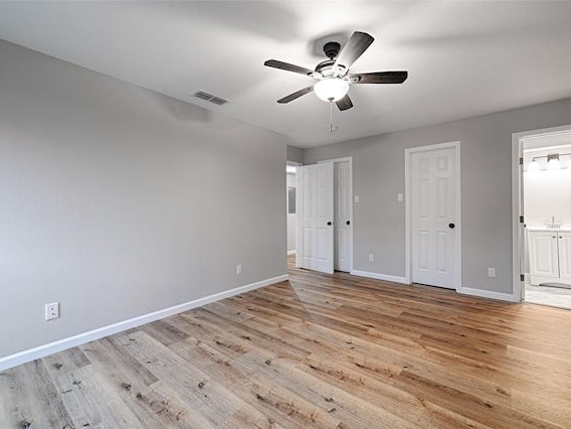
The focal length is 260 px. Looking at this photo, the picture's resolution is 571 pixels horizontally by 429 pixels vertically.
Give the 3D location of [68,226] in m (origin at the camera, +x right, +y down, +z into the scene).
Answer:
(-1.91, 0.10, 2.32)

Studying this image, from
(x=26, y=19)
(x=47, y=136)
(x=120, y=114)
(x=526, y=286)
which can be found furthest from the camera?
(x=526, y=286)

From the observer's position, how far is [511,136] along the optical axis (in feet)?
11.3

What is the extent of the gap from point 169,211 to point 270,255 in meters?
1.83

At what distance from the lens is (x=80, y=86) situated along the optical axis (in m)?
2.38

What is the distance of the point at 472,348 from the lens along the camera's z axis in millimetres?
2293

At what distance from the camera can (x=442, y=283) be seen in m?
4.08

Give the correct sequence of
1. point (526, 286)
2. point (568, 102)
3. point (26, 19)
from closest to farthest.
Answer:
point (26, 19), point (568, 102), point (526, 286)

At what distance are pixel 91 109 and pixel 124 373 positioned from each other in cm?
230

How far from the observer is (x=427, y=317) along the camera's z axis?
2.97 m

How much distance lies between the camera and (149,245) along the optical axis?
2.85 metres

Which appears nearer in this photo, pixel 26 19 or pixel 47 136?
pixel 26 19

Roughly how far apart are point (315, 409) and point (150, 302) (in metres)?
2.09

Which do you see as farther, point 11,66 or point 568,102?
point 568,102

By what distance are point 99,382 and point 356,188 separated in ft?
14.2

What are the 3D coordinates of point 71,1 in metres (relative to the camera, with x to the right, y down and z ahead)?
(-1.34, -1.33, 1.65)

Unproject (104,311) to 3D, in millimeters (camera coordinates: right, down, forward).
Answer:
(-1744, 930, 2525)

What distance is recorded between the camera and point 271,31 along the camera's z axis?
1.92m

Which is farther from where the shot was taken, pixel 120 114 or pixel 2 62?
pixel 120 114

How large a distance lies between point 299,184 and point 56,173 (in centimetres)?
403

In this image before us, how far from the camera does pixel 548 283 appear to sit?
13.9 ft

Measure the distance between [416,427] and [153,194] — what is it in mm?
2945

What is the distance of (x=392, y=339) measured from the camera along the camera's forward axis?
2462 millimetres
